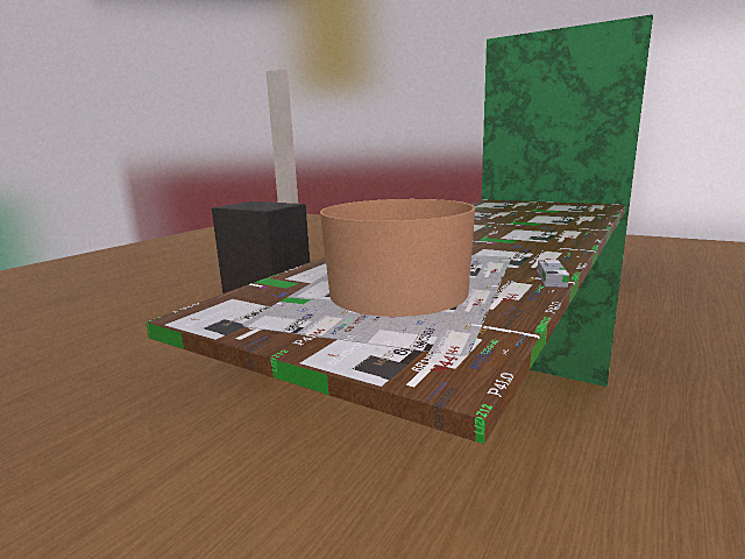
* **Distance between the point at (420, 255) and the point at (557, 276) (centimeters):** 27
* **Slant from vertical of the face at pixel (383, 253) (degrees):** 3
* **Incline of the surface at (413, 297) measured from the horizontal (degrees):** 87
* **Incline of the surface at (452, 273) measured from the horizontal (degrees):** 87
